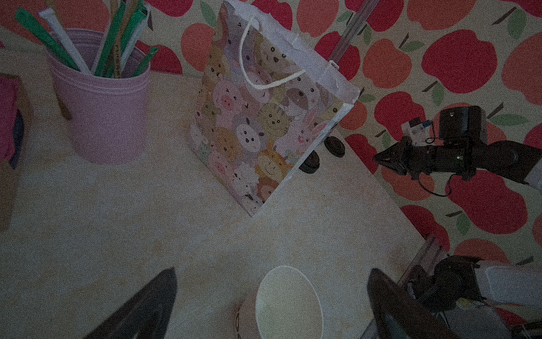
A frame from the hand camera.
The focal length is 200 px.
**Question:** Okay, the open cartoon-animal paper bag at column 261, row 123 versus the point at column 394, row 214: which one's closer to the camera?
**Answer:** The open cartoon-animal paper bag at column 261, row 123

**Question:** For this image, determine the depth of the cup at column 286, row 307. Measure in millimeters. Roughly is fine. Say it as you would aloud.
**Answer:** Three hundred seven millimetres

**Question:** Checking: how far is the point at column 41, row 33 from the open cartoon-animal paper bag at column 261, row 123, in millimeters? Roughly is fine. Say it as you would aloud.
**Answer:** Two hundred thirty-eight millimetres

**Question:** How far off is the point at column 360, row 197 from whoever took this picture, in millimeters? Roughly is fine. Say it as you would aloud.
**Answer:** Six hundred thirty-two millimetres

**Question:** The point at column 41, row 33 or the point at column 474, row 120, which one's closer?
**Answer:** The point at column 41, row 33

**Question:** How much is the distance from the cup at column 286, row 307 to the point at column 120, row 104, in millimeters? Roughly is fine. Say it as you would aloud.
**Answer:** Three hundred sixty-three millimetres

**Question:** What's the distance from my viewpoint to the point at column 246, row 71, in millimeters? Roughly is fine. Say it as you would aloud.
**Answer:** Two hundred eighty-one millimetres

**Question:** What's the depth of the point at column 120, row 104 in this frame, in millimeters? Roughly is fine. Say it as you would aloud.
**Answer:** Two hundred sixty-eight millimetres

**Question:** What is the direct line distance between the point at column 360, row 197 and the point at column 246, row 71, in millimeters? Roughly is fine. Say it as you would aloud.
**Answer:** Five hundred twenty millimetres

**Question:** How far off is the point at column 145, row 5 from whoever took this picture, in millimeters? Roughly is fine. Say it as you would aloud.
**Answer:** Two hundred sixty-nine millimetres

